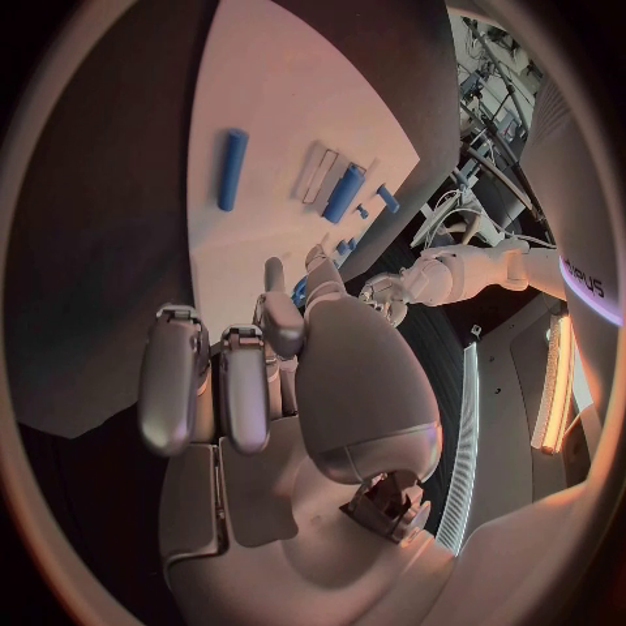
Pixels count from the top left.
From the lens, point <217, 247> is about 0.16 meters away.
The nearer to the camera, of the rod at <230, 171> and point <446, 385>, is the rod at <230, 171>.
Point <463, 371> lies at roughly 2.11 meters from the camera.
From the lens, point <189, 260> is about 0.15 meters away.
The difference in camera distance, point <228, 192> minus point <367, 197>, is -0.16 meters.
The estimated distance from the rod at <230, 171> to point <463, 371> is 3.35 meters.
